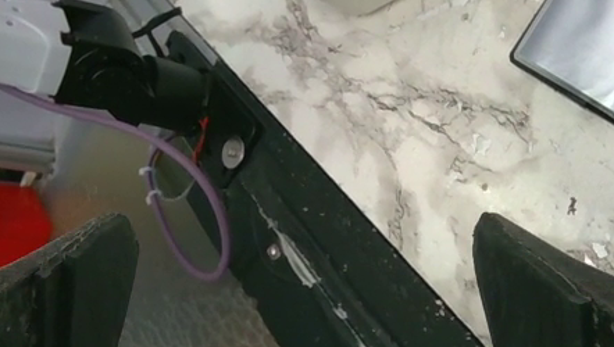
distance from camera to the surface at [96, 190]? A rough figure will do.
Answer:
About 72 centimetres
Need the camera-distance difference: the surface at [203, 193] minus the surface at [482, 7]. A rough figure will do.
Answer:
About 19 centimetres
Does the surface at [539, 254] fall at a range of less than 21 centimetres from the camera?
Answer:
Yes
Please compute the straight-line distance between the surface at [482, 7] and the surface at [96, 190]. A rough figure will do.
Answer:
About 51 centimetres
depth of the surface at [502, 68]
A rough figure will do.
Answer:
About 35 centimetres
How far from the camera would you say the surface at [477, 176] is? A rough figure will do.
Answer:
About 36 centimetres
camera to the surface at [503, 142] distance pls
A rough figure will do.
Answer:
About 35 centimetres
